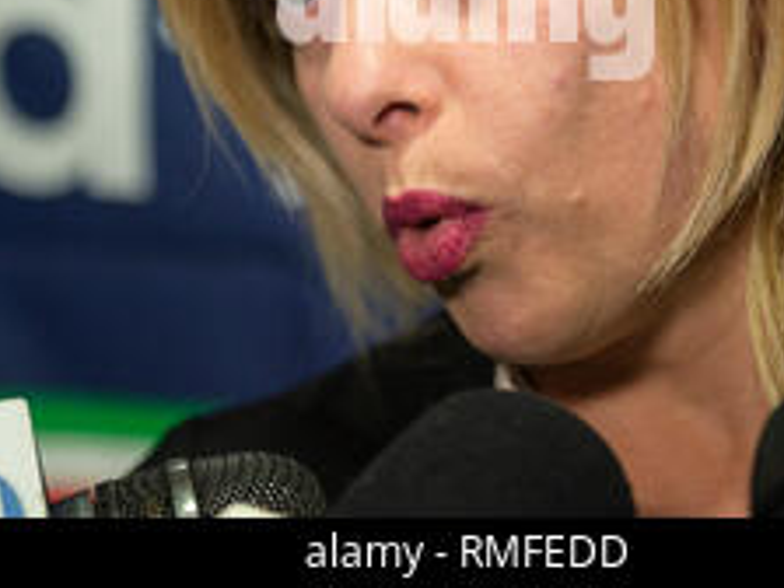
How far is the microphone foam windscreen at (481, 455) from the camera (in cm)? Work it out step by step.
Edge pixels: (330, 505), (634, 503)
True size parallel to the image plane ≈ 7.5 cm
Size in the image = √((634 − 330)² + (505 − 503)²) = 304 px
Focal length ≈ 3880 px
Depth = focal length × true size / size in the image = 3880 × 7.5 / 304 = 95.7 cm
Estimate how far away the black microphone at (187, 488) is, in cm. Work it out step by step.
Edge pixels: (52, 502), (326, 502)
True size parallel to the image plane ≈ 7.4 cm
Size in the image = 326 − 52 = 274 px
Depth = focal length × true size / size in the image = 3880 × 7.4 / 274 = 104.8 cm
